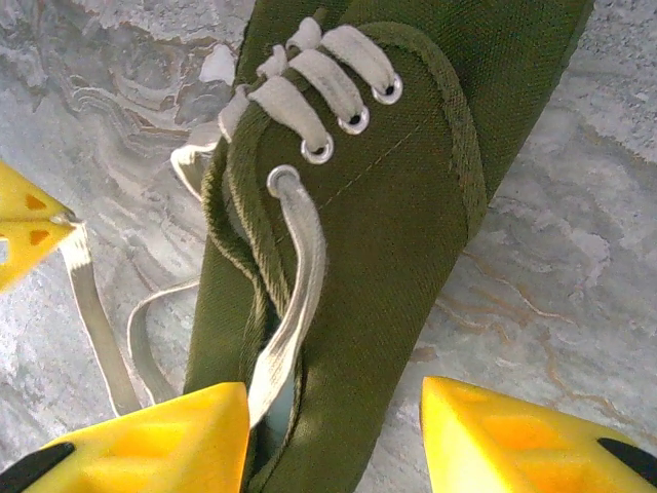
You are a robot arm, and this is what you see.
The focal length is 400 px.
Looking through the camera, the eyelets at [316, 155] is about 98 millimetres away.
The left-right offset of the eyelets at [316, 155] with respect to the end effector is 4 millimetres to the left.
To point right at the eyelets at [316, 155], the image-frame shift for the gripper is up.
